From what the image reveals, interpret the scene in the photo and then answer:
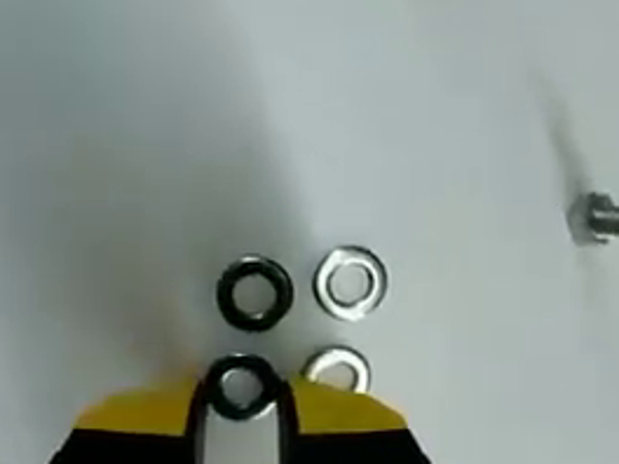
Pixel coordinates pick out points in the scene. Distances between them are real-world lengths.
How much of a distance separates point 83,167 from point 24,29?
0.141 ft

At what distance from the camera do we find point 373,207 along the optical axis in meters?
0.130

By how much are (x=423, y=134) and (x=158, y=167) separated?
2.78 inches

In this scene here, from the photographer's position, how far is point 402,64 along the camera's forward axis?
12.8 cm

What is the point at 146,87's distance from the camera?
0.117 meters

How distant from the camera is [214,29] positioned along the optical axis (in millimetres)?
119

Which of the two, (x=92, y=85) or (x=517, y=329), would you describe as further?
(x=517, y=329)

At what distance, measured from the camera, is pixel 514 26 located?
0.133m

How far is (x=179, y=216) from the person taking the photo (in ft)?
0.399

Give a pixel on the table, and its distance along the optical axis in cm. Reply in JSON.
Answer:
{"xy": [90, 29], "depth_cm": 11.3}

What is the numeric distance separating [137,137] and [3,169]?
1.52 inches

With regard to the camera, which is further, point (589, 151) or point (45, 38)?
point (589, 151)

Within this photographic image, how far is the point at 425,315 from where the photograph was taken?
0.446ft

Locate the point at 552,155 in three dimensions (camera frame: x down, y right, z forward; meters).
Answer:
(-0.021, 0.075, 0.139)

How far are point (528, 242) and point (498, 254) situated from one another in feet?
0.038

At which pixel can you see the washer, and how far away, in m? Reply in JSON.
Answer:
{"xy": [242, 385], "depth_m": 0.129}

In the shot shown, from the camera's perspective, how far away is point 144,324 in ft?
0.404

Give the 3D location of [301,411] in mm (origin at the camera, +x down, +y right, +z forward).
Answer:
(37, -1, 98)
